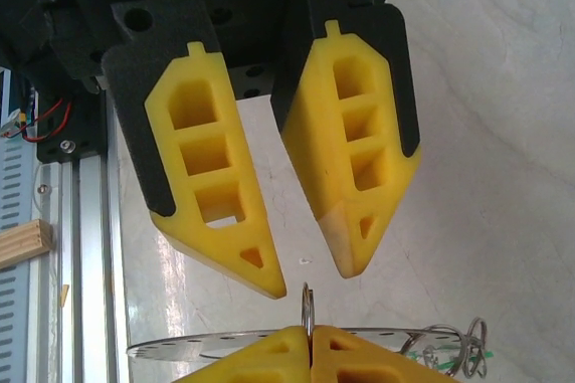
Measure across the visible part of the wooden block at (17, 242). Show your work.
Actual size ≈ 3.2 cm
Edges: (12, 228), (24, 261)
Apparent size = √((24 - 12)² + (261 - 228)²) = 35 px
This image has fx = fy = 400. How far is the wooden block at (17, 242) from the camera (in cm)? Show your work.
Distance = focal length · actual size / apparent size = 400 · 3.2 / 35 = 36.6 cm
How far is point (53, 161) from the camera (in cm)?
40.2
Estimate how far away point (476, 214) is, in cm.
35.9
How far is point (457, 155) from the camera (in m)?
0.381
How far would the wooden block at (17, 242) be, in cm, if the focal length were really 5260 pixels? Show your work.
Distance = focal length · actual size / apparent size = 5260 · 3.2 / 35 = 480.9 cm
